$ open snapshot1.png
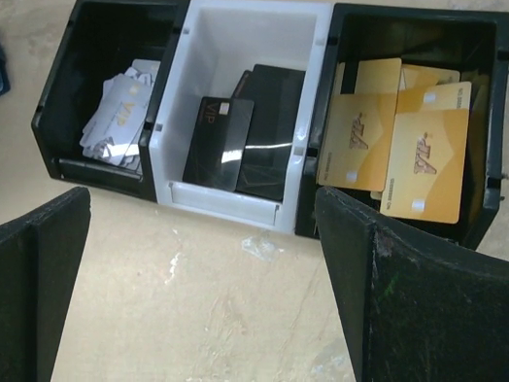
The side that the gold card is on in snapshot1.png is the right.
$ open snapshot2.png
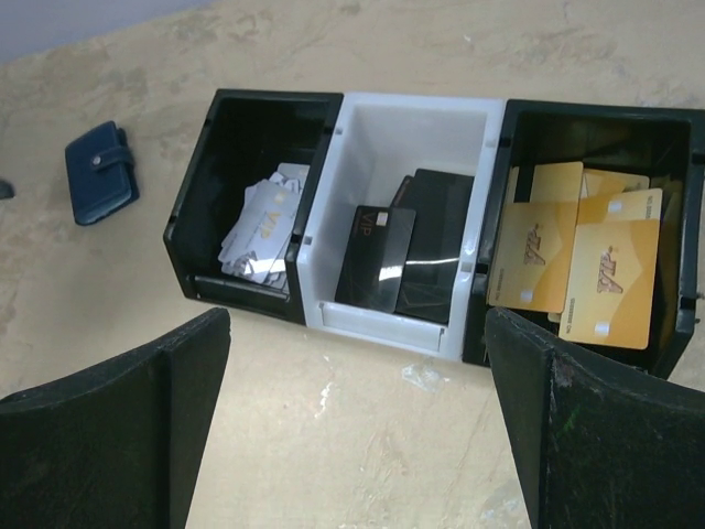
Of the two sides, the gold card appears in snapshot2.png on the right.
